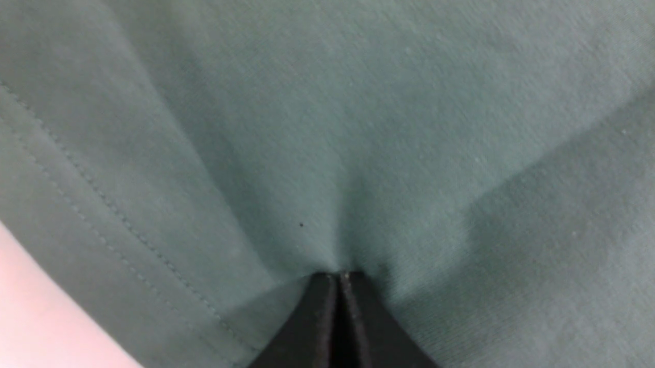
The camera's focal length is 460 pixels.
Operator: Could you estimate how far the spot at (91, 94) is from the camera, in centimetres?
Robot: That's 10.5 cm.
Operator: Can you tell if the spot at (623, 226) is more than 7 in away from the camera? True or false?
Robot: False
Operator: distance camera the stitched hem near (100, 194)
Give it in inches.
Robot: 4.3 in from the camera.
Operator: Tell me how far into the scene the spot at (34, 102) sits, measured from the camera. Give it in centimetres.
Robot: It's 10.6 cm away.
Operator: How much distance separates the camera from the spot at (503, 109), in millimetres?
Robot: Estimated at 98 mm.
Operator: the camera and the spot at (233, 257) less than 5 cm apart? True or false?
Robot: False
